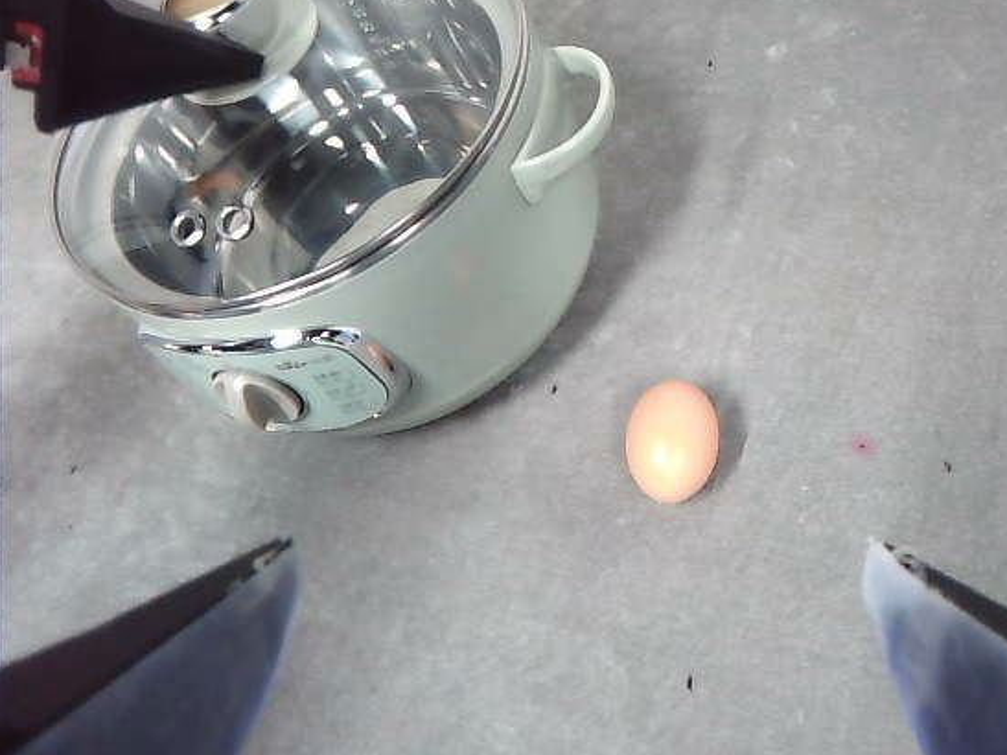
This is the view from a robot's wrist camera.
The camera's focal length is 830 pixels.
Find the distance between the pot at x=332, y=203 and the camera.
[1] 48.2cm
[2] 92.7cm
1

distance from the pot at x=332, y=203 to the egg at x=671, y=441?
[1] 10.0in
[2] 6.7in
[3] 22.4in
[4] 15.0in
1

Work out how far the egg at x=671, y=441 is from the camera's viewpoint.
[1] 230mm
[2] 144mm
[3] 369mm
3

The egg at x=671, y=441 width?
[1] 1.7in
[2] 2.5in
1

